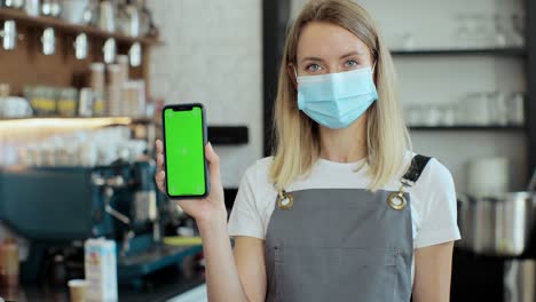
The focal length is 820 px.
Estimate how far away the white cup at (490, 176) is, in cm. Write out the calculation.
Edges: (466, 177), (509, 176)
Physical span ≈ 26.4 cm
Span in pixels = √((509 − 466)² + (177 − 176)²) = 43 px
Distance from the camera = focal length × physical span / span in pixels = 820 × 26.4 / 43 = 503.4 cm
